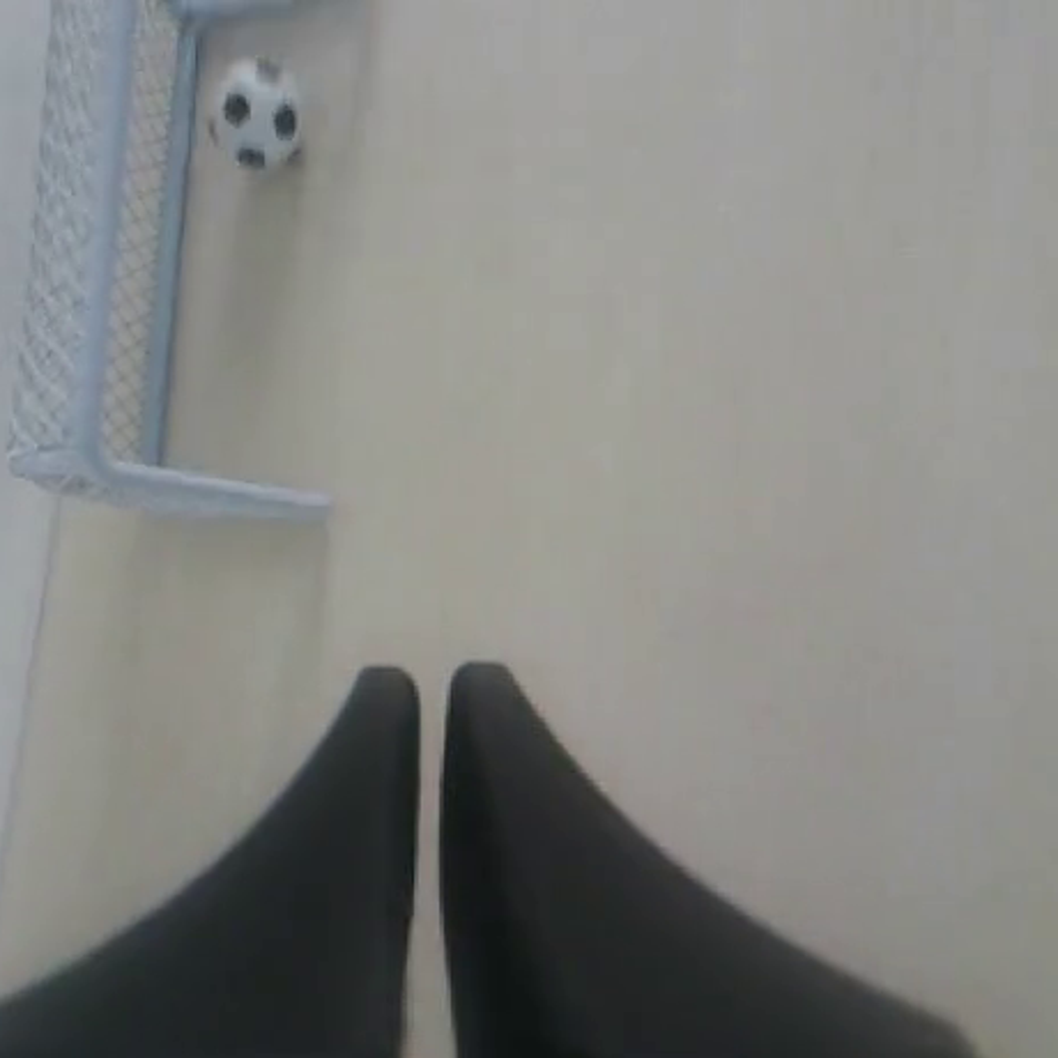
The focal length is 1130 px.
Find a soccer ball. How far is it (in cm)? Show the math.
Location: (258, 102)
Opposite edges: (255, 58), (255, 169)
Apparent span = 169 - 58 = 111 px
Real span ≈ 4.3 cm
Distance = focal length × real span / apparent span = 1130 × 4.3 / 111 = 43.8 cm
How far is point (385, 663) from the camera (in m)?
0.408
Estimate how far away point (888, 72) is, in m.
0.336
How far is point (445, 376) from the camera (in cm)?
40.6
